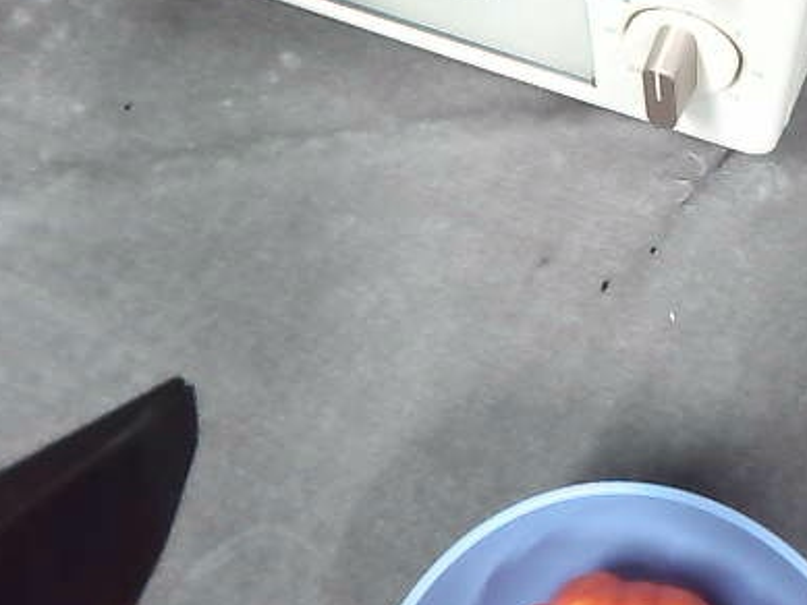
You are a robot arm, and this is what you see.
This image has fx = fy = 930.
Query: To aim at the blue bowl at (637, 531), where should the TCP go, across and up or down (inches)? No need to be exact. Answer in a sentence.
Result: Pointing the fingers straight at the blue bowl calls for a shift of 1 inch to the right and 5 inches down.
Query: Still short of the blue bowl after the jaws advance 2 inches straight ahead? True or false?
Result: true
